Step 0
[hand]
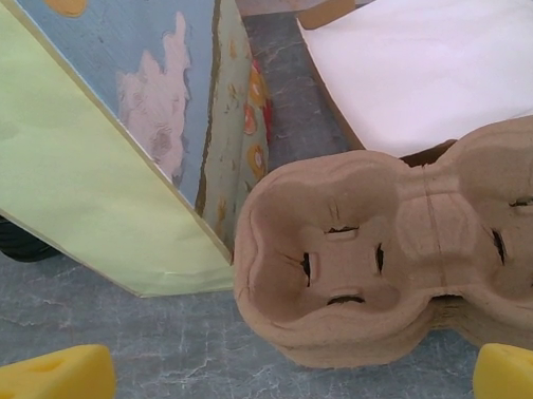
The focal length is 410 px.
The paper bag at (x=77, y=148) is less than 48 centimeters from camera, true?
Yes.
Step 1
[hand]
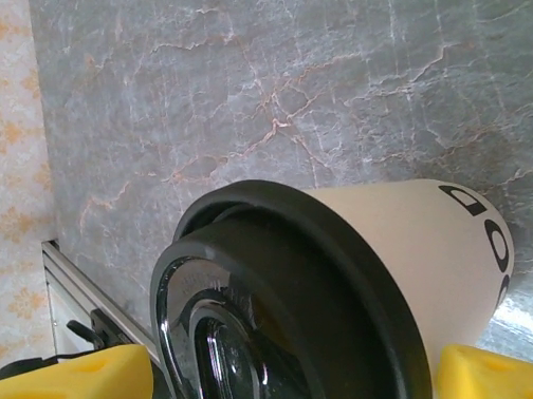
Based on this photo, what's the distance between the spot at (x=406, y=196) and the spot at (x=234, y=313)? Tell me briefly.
About 6.5 centimeters.
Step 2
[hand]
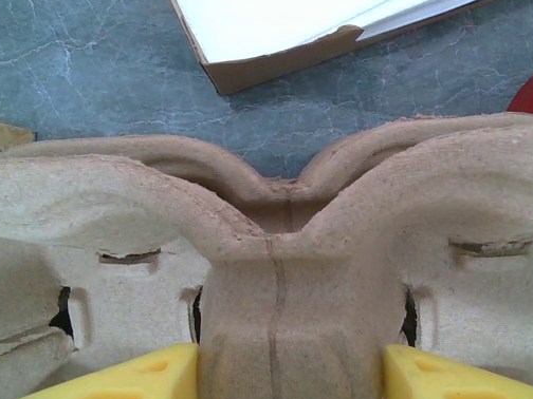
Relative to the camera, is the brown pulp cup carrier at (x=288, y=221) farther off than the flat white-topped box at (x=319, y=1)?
No.
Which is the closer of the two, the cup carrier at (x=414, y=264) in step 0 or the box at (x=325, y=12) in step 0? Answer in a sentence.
The cup carrier is nearer.
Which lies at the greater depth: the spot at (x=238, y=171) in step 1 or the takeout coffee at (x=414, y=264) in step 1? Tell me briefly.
the spot at (x=238, y=171) in step 1
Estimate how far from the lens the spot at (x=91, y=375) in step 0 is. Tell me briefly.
Roughly 8.6 centimeters from the viewpoint.
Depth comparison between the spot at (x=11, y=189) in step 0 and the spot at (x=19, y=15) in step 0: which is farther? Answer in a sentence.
The spot at (x=11, y=189) in step 0 is further.
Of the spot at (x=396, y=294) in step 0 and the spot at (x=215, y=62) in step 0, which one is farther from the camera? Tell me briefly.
The spot at (x=215, y=62) in step 0, I'd say.
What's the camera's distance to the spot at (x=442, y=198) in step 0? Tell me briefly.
Somewhere near 19.9 centimeters.
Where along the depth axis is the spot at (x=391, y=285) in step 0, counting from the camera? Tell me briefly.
About 22.6 centimeters from the camera.
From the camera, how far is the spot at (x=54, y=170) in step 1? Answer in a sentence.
The spot at (x=54, y=170) in step 1 sits about 57.4 centimeters away.
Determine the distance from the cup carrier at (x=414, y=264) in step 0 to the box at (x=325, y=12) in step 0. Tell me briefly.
~31.3 centimeters
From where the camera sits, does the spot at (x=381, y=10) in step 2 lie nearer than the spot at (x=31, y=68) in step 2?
Yes.
